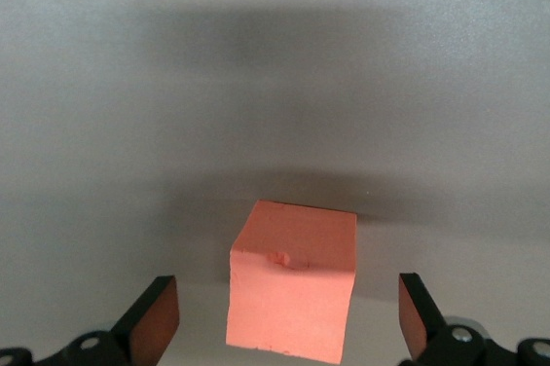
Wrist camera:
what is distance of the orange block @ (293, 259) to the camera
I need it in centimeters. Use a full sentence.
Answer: The depth of the orange block @ (293, 259) is 18.6 cm.
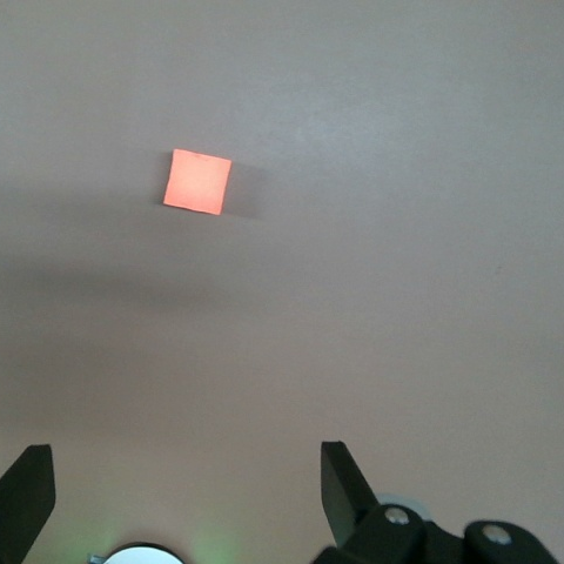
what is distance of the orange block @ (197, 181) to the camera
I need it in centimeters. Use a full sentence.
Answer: The depth of the orange block @ (197, 181) is 49.7 cm.
